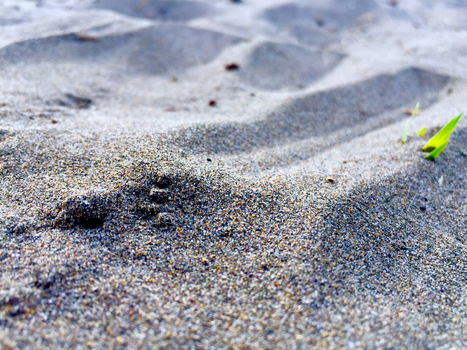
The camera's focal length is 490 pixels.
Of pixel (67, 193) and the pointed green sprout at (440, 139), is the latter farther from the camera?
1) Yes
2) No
1
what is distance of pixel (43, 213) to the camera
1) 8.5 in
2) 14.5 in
1
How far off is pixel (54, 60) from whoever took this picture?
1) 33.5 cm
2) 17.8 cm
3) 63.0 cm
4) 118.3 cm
1
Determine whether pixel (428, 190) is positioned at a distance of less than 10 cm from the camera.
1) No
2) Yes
1
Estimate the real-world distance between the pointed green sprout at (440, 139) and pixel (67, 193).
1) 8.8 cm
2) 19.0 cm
2
